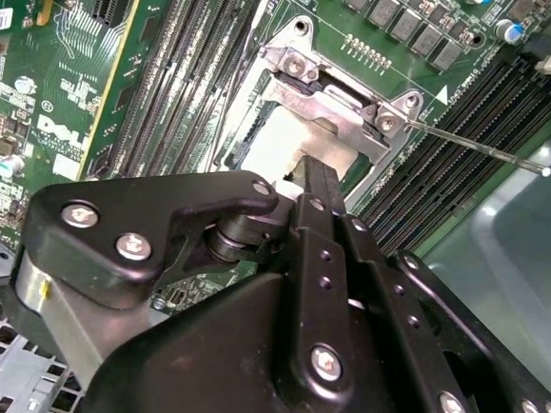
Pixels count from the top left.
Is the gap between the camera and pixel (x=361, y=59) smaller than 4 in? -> no
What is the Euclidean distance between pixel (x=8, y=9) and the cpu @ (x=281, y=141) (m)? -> around 0.106 m
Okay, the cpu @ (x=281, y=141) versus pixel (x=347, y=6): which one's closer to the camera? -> pixel (x=347, y=6)
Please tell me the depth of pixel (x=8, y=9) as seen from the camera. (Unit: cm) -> around 12.4 cm
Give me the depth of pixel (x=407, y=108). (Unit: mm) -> around 162 mm
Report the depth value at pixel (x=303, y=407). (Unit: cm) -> around 6.1 cm
